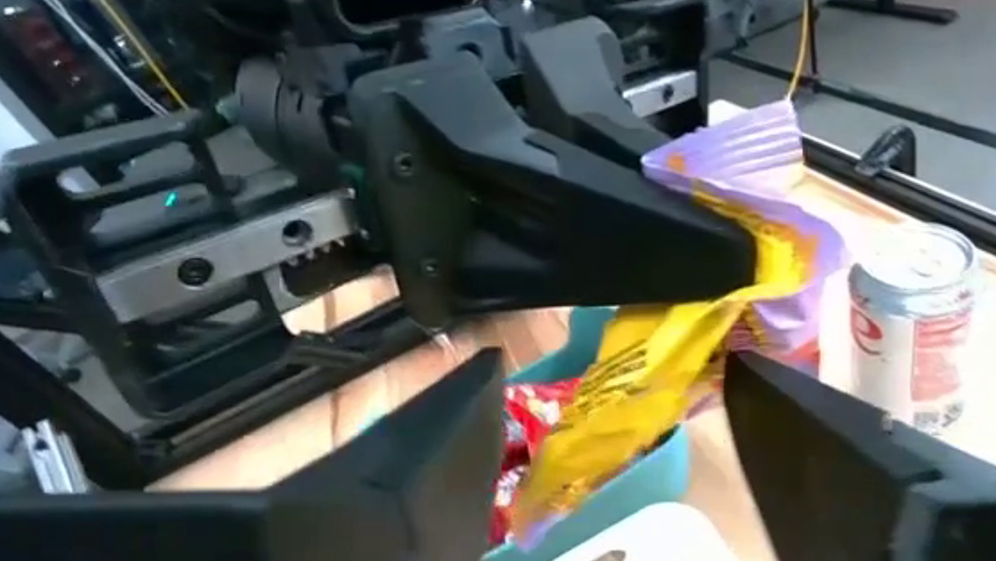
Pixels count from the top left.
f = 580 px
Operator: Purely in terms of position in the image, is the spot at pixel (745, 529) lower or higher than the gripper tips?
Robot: The spot at pixel (745, 529) is lower in the image.
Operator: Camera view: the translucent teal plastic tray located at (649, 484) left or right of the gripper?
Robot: Right for the translucent teal plastic tray located at (649, 484).
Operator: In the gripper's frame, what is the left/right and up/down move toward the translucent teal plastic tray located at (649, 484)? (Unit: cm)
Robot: In the gripper frame, pointing the fingers straight at the translucent teal plastic tray located at (649, 484) calls for a shift of 3.3 cm right and 16.9 cm down.
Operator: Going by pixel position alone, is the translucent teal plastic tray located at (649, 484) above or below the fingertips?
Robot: In the picture, the translucent teal plastic tray located at (649, 484) is below the fingertips.
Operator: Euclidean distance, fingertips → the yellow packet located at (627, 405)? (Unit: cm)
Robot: It measures 1.0 cm.
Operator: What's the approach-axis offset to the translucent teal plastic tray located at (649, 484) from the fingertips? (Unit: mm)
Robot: 165 mm along the approach axis.
